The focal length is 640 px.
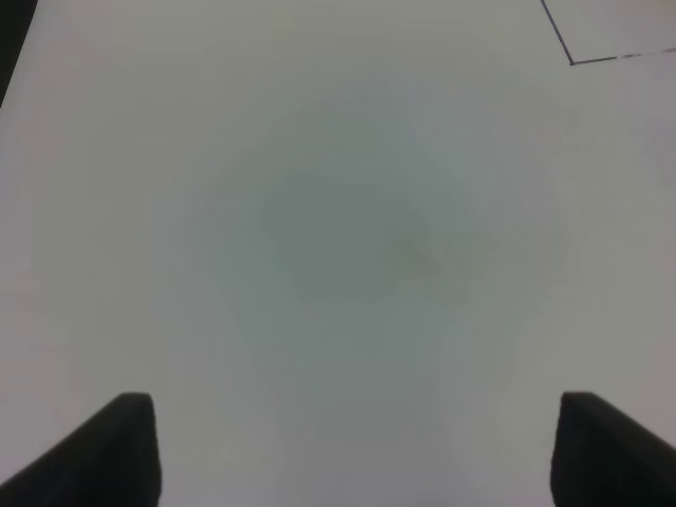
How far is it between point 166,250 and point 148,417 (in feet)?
0.98

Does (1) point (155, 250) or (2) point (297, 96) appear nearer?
(1) point (155, 250)

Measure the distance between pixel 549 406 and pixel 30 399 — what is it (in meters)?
0.28

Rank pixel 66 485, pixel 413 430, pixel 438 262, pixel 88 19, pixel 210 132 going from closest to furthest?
pixel 66 485, pixel 413 430, pixel 438 262, pixel 210 132, pixel 88 19

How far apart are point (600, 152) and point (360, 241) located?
170 millimetres

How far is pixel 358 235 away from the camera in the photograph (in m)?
0.40

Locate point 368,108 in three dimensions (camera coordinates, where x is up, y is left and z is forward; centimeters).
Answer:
(10.6, -1.7, 45.7)

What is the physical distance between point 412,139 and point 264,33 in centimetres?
15.9

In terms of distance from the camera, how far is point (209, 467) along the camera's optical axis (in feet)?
1.09

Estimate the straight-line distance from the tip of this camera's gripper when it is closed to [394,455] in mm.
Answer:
220

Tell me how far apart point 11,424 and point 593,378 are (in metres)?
0.31

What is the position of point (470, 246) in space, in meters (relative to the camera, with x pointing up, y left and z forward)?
(0.007, -0.078, 0.393)

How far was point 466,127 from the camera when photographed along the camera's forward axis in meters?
0.44

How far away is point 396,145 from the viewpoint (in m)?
0.44

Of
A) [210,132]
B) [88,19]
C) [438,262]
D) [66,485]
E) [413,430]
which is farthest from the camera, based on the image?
[88,19]

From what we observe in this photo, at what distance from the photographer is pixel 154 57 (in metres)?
0.50

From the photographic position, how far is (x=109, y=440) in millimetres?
99

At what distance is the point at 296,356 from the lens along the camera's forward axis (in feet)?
1.19

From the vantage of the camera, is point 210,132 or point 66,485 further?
point 210,132

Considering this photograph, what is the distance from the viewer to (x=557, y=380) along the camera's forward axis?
0.35 metres

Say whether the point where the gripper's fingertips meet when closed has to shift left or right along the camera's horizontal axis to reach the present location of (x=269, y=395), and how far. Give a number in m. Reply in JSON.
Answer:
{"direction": "left", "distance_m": 0.044}

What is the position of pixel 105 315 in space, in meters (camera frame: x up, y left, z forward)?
(-0.034, 0.141, 0.380)

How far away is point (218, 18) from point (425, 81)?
0.18 m

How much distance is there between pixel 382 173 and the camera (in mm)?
426

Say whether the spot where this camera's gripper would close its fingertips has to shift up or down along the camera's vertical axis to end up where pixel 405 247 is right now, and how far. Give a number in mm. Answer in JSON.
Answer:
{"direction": "up", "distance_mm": 36}

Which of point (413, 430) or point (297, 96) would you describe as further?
point (297, 96)

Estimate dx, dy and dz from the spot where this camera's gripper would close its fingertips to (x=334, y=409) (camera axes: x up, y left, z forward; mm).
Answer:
(-52, 9, 222)
